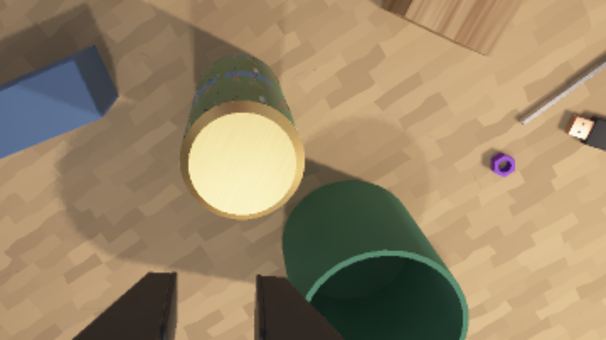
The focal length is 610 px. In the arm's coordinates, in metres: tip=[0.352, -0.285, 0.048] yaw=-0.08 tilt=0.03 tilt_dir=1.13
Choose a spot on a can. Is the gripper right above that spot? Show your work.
Can: pixel (241, 140)
Spot straight below the gripper: (221, 155)
Error right in the image ≈ 0.008 m
Error up in the image ≈ 0.007 m
Image right, in the arm's axes = (cos(yaw), sin(yaw)) = (cos(-0.08), sin(-0.08)) = (0.997, -0.080)
Image up, in the arm's axes = (-sin(yaw), cos(yaw)) = (0.080, 0.997)
Move = error right × image right + error up × image up = 0.008 × (0.997, -0.080) + 0.007 × (0.080, 0.997) = (0.009, 0.006) m
Target = tip + move = (0.352, -0.285) + (0.009, 0.006) = (0.361, -0.279) m
Distance to move = √(0.009² + 0.006²) = 0.011 m
Lined up (within 0.02 m)? 0.011 < 0.02, so yes
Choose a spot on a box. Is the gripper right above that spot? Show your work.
Box: pixel (34, 106)
Spot straight below the gripper: (221, 155)
Error right in the image ≈ -0.101 m
Error up in the image ≈ -0.001 m
Image right, in the arm's axes = (cos(yaw), sin(yaw)) = (cos(-0.08), sin(-0.08)) = (0.997, -0.080)
Image up, in the arm's axes = (-sin(yaw), cos(yaw)) = (0.080, 0.997)
Move = error right × image right + error up × image up = -0.101 × (0.997, -0.080) + (-0.001) × (0.080, 0.997) = (-0.101, 0.007) m
Target = tip + move = (0.352, -0.285) + (-0.101, 0.007) = (0.251, -0.278) m
Distance to move = √((-0.101)² + 0.007²) = 0.101 m
Lined up (within 0.02 m)? 0.101 ≥ 0.02, so no
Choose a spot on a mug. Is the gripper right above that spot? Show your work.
Mug: pixel (379, 292)
Spot straight below the gripper: (221, 155)
Error right in the image ≈ 0.109 m
Error up in the image ≈ -0.137 m
Image right, in the arm's axes = (cos(yaw), sin(yaw)) = (cos(-0.08), sin(-0.08)) = (0.997, -0.080)
Image up, in the arm's axes = (-sin(yaw), cos(yaw)) = (0.080, 0.997)
Move = error right × image right + error up × image up = 0.109 × (0.997, -0.080) + (-0.137) × (0.080, 0.997) = (0.098, -0.145) m
Target = tip + move = (0.352, -0.285) + (0.098, -0.145) = (0.450, -0.430) m
Distance to move = √(0.098² + (-0.145)²) = 0.175 m
Lined up (within 0.02 m)? 0.175 ≥ 0.02, so no
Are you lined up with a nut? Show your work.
Nut: pixel (505, 169)
Spot straight below the gripper: (221, 155)
Error right in the image ≈ 0.181 m
Error up in the image ≈ -0.047 m
Image right, in the arm's axes = (cos(yaw), sin(yaw)) = (cos(-0.08), sin(-0.08)) = (0.997, -0.080)
Image up, in the arm's axes = (-sin(yaw), cos(yaw)) = (0.080, 0.997)
Move = error right × image right + error up × image up = 0.181 × (0.997, -0.080) + (-0.047) × (0.080, 0.997) = (0.177, -0.061) m
Target = tip + move = (0.352, -0.285) + (0.177, -0.061) = (0.529, -0.346) m
Distance to move = √(0.177² + (-0.061)²) = 0.187 m
Lined up (within 0.02 m)? 0.187 ≥ 0.02, so no
